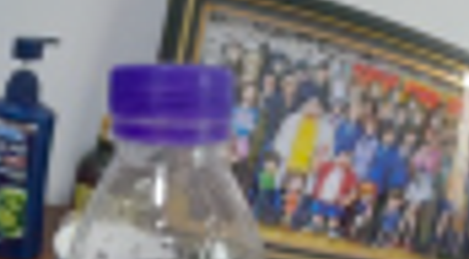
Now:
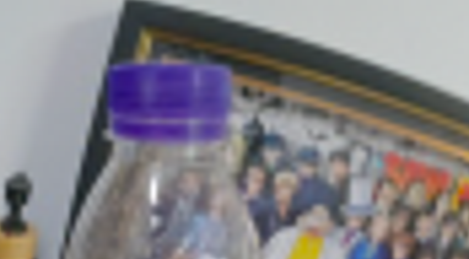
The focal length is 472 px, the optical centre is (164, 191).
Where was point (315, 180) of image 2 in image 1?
[308, 82]
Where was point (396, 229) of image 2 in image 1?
[365, 112]
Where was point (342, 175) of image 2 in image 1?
[325, 78]
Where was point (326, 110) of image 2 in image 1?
[311, 36]
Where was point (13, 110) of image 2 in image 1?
[81, 49]
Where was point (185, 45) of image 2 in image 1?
out of view
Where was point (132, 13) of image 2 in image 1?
out of view
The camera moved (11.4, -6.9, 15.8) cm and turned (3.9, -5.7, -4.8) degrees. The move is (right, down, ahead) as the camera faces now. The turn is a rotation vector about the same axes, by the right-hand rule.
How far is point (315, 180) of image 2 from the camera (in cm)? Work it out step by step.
In image 1: (308, 82)
Lens distortion: too large to triangulate
Estimated depth ≈ 36.5 cm
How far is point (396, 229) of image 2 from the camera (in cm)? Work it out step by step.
In image 1: (365, 112)
Lens distortion: too large to triangulate
Estimated depth ≈ 36.1 cm
